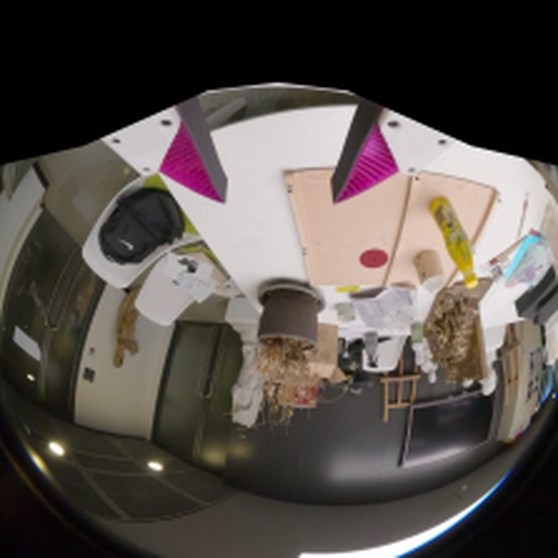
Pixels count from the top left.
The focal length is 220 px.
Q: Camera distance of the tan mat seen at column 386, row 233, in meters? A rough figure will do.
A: Its depth is about 0.53 m.
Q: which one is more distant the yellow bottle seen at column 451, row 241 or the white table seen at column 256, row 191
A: My answer is the white table.
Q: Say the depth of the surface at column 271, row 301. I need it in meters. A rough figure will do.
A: Close to 0.82 m.
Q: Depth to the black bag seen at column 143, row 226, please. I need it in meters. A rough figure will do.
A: I'd estimate 0.88 m.
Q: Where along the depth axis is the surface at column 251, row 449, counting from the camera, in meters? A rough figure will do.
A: That's 2.23 m.
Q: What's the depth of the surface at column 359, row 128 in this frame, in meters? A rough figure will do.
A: I'd say 0.08 m.
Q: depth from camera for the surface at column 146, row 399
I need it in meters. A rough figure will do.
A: Estimated at 3.02 m.
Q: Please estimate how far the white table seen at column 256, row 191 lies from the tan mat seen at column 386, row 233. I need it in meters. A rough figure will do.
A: They're about 0.36 m apart.
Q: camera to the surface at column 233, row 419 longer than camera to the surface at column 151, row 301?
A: yes
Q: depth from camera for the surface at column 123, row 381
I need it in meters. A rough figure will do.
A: Roughly 2.70 m.
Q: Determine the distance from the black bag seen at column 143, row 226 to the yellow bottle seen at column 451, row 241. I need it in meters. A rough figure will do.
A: Around 1.15 m, point to point.
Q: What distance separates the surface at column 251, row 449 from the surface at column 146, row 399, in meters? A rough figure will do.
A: 2.24 m
